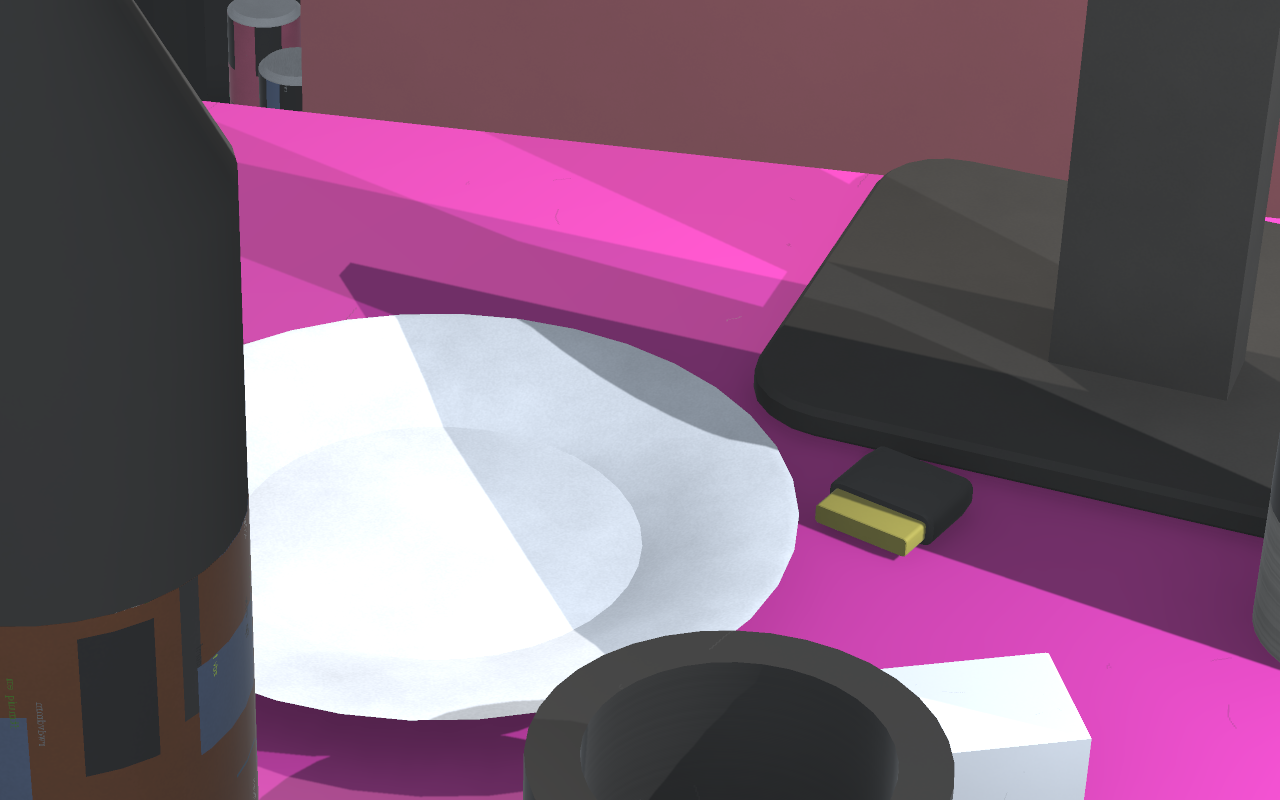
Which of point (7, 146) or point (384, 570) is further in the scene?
point (384, 570)

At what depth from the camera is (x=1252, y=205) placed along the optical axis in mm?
1024

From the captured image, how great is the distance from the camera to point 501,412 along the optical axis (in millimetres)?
1047

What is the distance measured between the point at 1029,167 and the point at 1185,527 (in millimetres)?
464

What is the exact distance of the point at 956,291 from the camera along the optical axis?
1.11m

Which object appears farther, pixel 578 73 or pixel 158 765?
pixel 578 73

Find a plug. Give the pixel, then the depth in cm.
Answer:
[894,501], 100.7 cm

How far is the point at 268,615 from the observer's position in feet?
3.15

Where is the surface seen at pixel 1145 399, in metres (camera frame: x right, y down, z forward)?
(0.151, 0.000, 1.058)

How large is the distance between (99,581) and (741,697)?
9.02 inches

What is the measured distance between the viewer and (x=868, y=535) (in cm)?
100.2

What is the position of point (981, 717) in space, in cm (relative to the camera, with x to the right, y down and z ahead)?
(8.7, 8.1, 90.3)

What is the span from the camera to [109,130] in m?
0.67

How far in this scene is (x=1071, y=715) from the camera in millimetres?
905

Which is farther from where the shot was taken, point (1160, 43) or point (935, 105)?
point (935, 105)

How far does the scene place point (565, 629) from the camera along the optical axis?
96.1 cm

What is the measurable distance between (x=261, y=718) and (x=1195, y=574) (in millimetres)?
267

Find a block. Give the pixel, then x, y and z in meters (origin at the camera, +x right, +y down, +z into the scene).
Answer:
[1006, 726], at (0.093, 0.083, 0.900)

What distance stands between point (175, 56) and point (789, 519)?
1.11m
